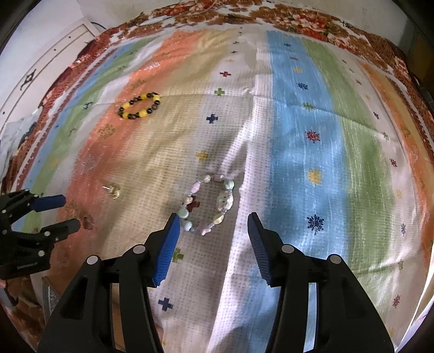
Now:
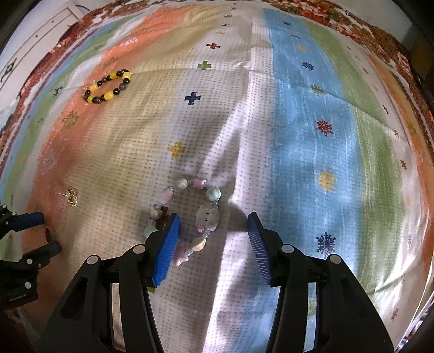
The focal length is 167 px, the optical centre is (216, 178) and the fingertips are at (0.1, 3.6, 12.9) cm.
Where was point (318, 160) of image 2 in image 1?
[307, 161]
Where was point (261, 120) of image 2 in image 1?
[262, 134]
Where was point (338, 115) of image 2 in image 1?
[325, 125]
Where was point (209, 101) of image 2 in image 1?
[224, 121]
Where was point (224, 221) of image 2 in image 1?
[236, 203]
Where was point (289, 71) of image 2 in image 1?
[285, 93]
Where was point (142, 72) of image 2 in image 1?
[170, 96]
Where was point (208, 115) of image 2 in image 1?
[224, 131]
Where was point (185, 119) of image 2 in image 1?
[207, 134]
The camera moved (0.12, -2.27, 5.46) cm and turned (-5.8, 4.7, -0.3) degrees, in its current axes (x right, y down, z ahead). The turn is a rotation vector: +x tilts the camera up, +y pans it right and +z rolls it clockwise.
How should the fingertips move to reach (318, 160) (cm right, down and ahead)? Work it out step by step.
Same point in image 1: (307, 161)
Lens distortion: large, but it has little effect on this depth
Without the rotation = (307, 161) rotated by (5.8, -4.7, 0.3) degrees = (291, 145)
Parallax in x = 291 - 318 = -27 px
Pixels from centre = 291 - 216 = 75 px
Depth = (focal length * move right - pixels from centre * move ahead) / parallax = (167 * 0.12 - 75 * 5.46) / (-27) = (20.04 - 409.5) / (-27) = -389.46 / (-27) = 14.4 cm
Right of the camera ≈ 10.2 cm
Down from the camera ≈ -1.8 cm
From the fingertips = (right, down, depth) - fingertips = (10.2, -1.8, 14.4) - (0.1, 3.6, 12.9) = (10.1, -5.4, 1.5) cm
Between the fingers? no
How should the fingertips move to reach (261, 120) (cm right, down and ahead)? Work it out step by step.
Same point in image 1: (262, 134)
Lens distortion: too large to triangulate
Depth ≈ 14.5 cm
Right of the camera ≈ 4.1 cm
Down from the camera ≈ -5.3 cm
From the fingertips = (right, down, depth) - fingertips = (4.1, -5.3, 14.5) - (0.1, 3.6, 12.9) = (4.0, -8.9, 1.6) cm
Between the fingers? no
